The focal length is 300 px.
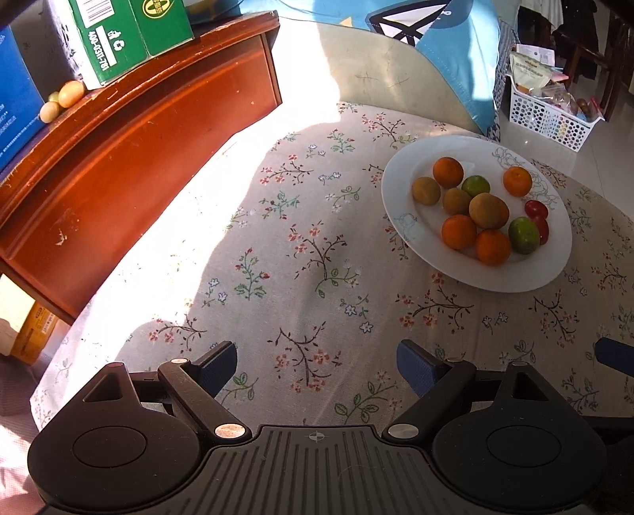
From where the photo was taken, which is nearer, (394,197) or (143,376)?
(143,376)

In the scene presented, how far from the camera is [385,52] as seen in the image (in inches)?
11.50

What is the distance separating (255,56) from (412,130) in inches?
9.72

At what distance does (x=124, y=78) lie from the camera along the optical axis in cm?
19.3

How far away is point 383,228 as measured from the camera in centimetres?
26.2

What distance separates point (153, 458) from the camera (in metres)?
0.046

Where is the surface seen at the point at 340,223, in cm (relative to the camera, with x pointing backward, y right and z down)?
(-26.8, 2.1, -4.6)

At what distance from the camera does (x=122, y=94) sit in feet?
0.662

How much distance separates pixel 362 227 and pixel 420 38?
0.248 metres

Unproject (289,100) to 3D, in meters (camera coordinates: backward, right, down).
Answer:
(-0.421, -0.047, -0.282)

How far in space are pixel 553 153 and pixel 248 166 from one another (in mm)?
1161

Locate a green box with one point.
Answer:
(131,35)

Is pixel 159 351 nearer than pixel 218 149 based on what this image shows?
Yes

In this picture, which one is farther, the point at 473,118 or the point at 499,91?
the point at 499,91

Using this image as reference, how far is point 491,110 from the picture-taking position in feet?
0.964

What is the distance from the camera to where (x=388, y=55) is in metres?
0.293

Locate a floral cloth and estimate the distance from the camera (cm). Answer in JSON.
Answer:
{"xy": [300, 253], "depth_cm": 26.0}

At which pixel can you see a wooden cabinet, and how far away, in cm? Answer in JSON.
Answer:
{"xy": [138, 131], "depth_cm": 25.3}

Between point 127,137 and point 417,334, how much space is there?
338 millimetres

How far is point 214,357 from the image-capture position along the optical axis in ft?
0.387
